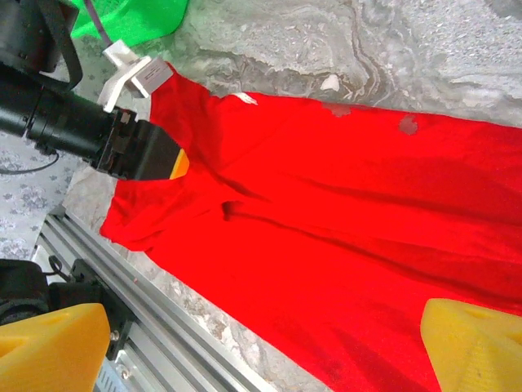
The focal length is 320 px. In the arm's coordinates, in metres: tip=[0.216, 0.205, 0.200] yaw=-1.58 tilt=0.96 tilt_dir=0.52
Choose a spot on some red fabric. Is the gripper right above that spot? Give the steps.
Red fabric: pixel (318, 218)
Going straight down, the gripper lands at: (412, 310)
Error right in the image ≈ -0.066 m
Error up in the image ≈ 0.079 m
Image right, in the arm's axes = (cos(yaw), sin(yaw)) = (cos(-1.58), sin(-1.58)) = (-0.009, -1.000)
Image up, in the arm's axes = (-sin(yaw), cos(yaw)) = (1.000, -0.009)
Move = error right × image right + error up × image up = -0.066 × (-0.009, -1.000) + 0.079 × (1.000, -0.009) = (0.080, 0.065) m
Goal = tip + move = (0.216, 0.205) + (0.080, 0.065) = (0.296, 0.270) m
Length of the move = √(0.080² + 0.065²) = 0.103 m
Lined up (within 0.02 m)? 0.103 ≥ 0.02, so no
